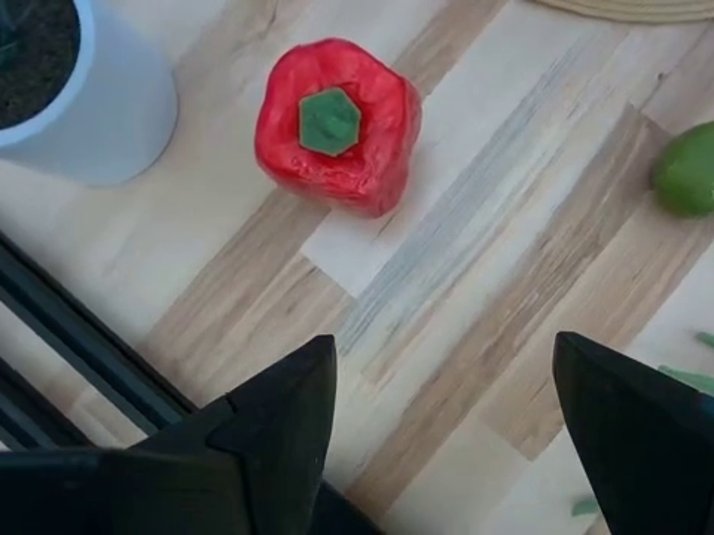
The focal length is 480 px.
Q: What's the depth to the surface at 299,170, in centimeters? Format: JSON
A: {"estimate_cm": 20.8}
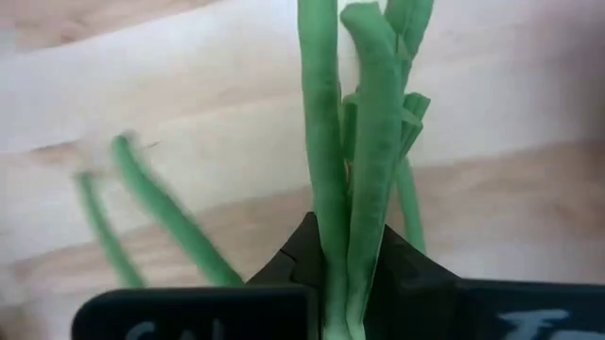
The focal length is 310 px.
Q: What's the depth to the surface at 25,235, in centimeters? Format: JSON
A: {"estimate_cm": 18.2}
